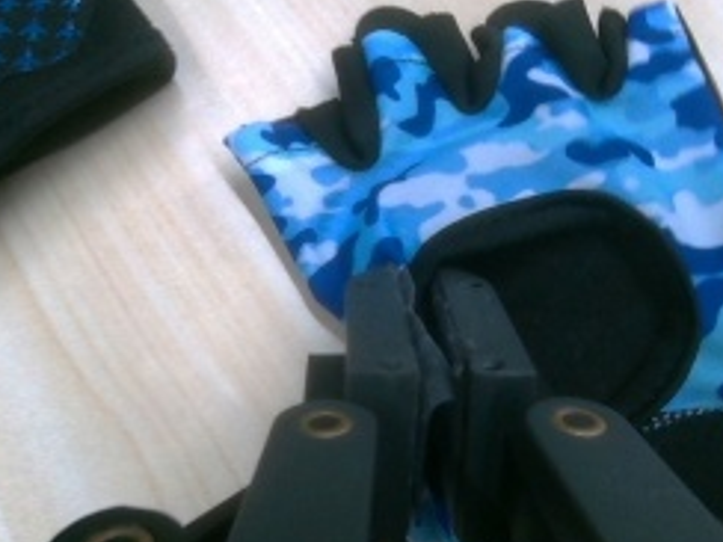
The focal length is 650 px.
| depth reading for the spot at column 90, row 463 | 10.7 cm |
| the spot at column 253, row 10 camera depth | 14.4 cm |
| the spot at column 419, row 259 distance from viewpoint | 9.8 cm |
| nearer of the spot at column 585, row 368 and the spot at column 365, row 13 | the spot at column 585, row 368 |
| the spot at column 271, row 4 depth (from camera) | 14.5 cm |
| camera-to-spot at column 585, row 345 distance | 9.8 cm |
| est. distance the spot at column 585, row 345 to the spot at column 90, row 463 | 8.3 cm |
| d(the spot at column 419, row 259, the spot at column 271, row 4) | 8.1 cm |
